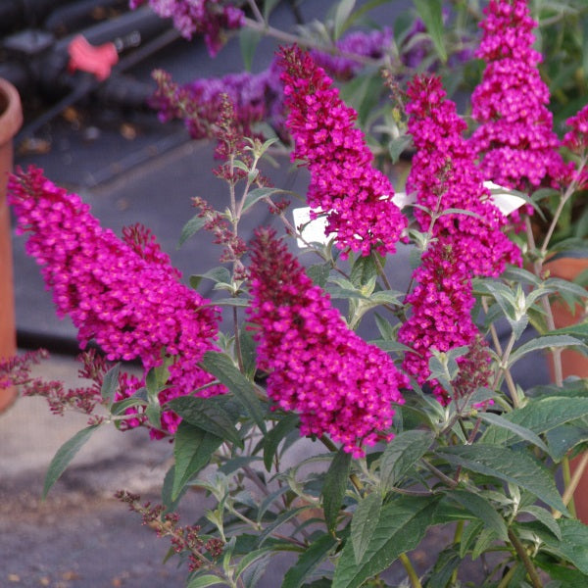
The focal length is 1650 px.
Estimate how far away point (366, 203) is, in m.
1.048
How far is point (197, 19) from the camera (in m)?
1.468
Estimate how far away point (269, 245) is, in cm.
90.8
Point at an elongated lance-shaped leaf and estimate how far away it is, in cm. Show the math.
Location: (507, 468)
Opposite edges: (438, 449), (566, 509)
Apparent size = √((566 − 438)² + (509 − 449)²) = 141 px
True size ≈ 8.5 cm
Depth = focal length × true size ÷ apparent size = 1650 × 8.5 ÷ 141 = 99.5 cm
